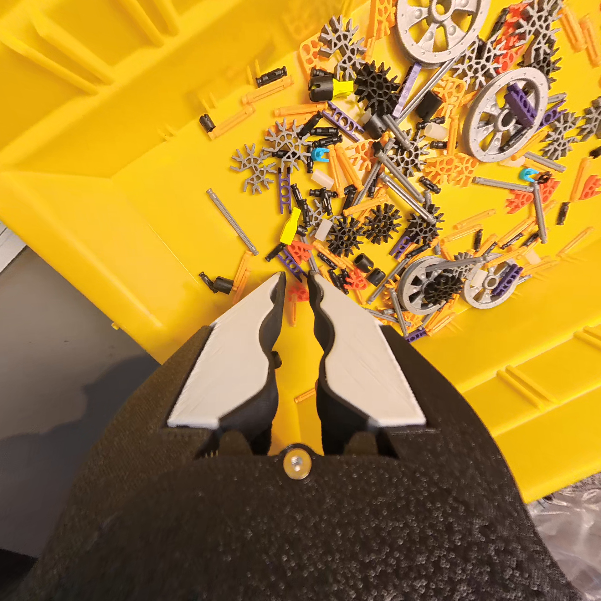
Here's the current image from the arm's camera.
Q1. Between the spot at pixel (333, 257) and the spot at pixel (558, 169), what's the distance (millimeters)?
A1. Around 141 mm.

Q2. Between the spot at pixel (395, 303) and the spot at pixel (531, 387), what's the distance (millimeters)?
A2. Around 80 mm.

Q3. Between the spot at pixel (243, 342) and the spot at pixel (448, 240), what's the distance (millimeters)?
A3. Around 140 mm.

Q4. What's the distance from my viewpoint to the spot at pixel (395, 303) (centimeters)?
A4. Looks like 16.2 cm.

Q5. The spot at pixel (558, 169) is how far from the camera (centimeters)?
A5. Roughly 14.8 cm from the viewpoint.

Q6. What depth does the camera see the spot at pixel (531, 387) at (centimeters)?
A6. It's about 13.3 cm away.

